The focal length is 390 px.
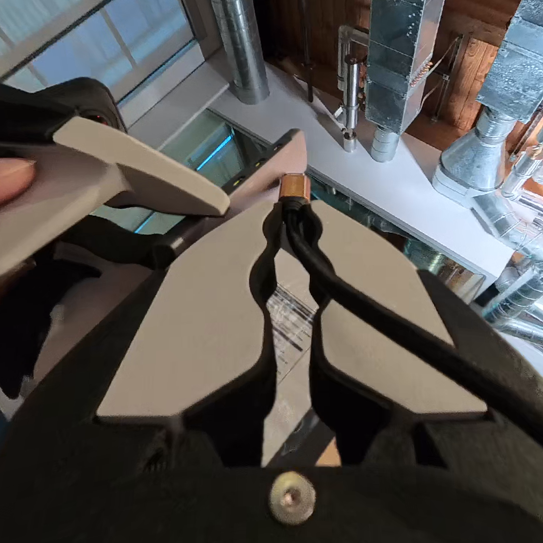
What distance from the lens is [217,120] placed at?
380.3cm

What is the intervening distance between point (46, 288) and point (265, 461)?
0.358m

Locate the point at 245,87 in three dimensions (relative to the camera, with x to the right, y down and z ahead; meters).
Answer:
(-0.228, -1.696, 3.393)

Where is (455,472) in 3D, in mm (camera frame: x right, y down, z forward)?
(27, 28, 58)

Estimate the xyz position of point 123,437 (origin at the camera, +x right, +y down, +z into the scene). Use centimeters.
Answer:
(-2.3, 2.5, 6.6)

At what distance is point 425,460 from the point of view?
0.207 ft

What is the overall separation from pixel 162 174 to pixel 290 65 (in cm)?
409.9

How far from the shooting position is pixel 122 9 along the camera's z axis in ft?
9.484

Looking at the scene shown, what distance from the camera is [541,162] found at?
2.349 metres

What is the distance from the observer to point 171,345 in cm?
8.0

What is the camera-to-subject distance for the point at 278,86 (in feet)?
11.812

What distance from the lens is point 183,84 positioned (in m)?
3.602

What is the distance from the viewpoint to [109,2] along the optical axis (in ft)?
9.129

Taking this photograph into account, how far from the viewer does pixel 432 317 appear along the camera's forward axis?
0.268ft
